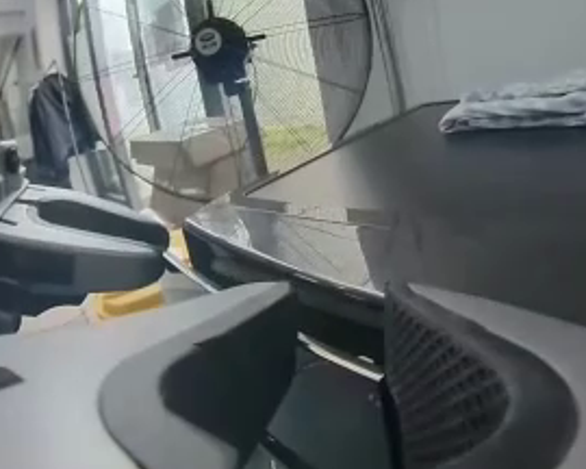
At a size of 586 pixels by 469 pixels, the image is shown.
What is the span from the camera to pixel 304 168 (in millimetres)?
304

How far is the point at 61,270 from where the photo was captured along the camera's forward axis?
0.576 ft

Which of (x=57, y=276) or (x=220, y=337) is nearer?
(x=220, y=337)

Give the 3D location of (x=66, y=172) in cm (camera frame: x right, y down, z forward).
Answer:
(-229.6, -47.4, 301.6)

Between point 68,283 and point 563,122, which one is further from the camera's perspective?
point 563,122

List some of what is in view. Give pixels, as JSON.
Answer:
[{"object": "dark panel", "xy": [320, 409]}]

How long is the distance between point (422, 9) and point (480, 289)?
2.665 feet

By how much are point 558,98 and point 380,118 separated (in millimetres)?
650

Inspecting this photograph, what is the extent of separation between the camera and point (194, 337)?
83 millimetres

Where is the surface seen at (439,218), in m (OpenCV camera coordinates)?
(0.071, -0.005, 0.153)

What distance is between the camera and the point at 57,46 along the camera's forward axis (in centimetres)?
298.4

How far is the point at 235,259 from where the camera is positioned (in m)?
0.183

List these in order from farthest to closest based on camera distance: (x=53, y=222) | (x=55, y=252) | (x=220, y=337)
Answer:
(x=53, y=222), (x=55, y=252), (x=220, y=337)

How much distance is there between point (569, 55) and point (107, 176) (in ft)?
12.956

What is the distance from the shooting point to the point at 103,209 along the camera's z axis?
0.227 meters

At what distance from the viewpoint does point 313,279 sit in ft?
0.485

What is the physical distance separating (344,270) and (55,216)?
193 mm

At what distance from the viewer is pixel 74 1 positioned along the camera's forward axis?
259.8 cm
